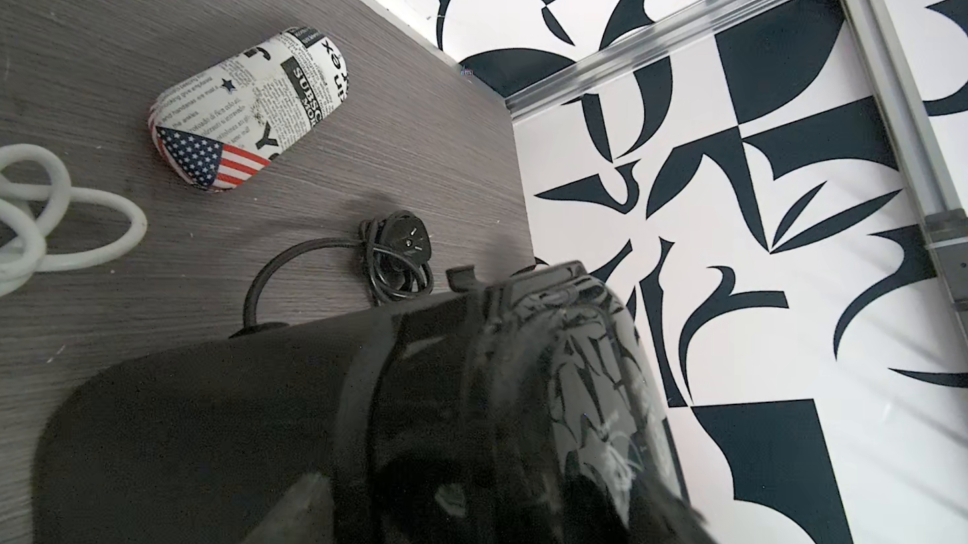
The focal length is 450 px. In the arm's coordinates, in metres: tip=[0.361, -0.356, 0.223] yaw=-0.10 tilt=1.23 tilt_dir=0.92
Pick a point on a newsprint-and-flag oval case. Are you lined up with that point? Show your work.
Newsprint-and-flag oval case: at (254, 109)
Spot straight below the gripper: (468, 503)
Gap right in the picture ≈ 0.011 m (as if seen from straight overhead; perspective puts the point's pixel left of the landing spot)
Gap up in the picture ≈ 0.200 m
Picture right, in the arm's axes = (cos(yaw), sin(yaw)) = (cos(-0.10), sin(-0.10)) = (0.995, -0.100)
Picture up, in the arm's axes = (-sin(yaw), cos(yaw)) = (0.100, 0.995)
Move = gap right × picture right + gap up × picture up = 0.011 × (0.995, -0.100) + 0.200 × (0.100, 0.995) = (0.031, 0.198) m
New position = tip + move = (0.361, -0.356) + (0.031, 0.198) = (0.392, -0.158) m
Distance to move = √(0.031² + 0.198²) = 0.200 m
Lined up (within 0.02 m)? 0.200 ≥ 0.02, so no
